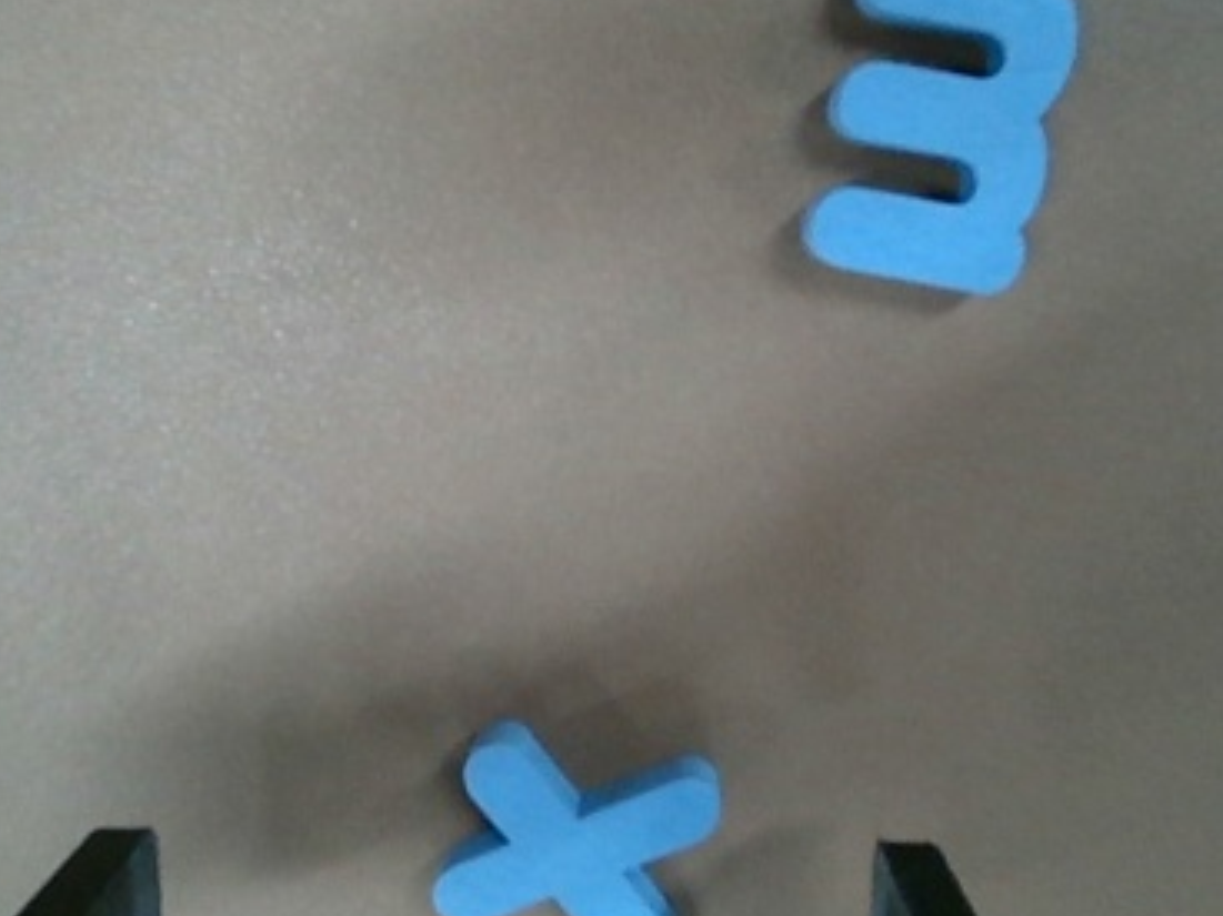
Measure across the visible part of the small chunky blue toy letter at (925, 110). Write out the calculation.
Actual size ≈ 2.4 cm
Opposite edges: (835, 92), (1044, 135)
Size in the image = √((1044 - 835)² + (135 - 92)²) = 213 px
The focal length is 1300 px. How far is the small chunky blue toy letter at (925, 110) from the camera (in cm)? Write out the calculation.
Depth = focal length × actual size / size in the image = 1300 × 2.4 / 213 = 14.6 cm
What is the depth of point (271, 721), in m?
0.17
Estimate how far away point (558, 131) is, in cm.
15.1
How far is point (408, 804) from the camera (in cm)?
16.7
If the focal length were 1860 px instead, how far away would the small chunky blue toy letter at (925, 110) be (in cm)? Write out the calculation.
Depth = focal length × actual size / size in the image = 1860 × 2.4 / 213 = 21.0 cm
